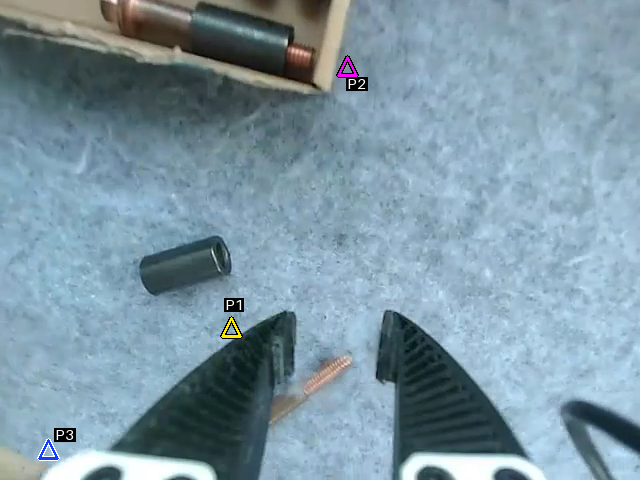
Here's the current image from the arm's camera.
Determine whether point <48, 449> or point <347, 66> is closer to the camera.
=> point <347, 66>
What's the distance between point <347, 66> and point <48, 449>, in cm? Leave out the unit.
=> 23.9
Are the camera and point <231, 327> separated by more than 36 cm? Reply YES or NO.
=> NO
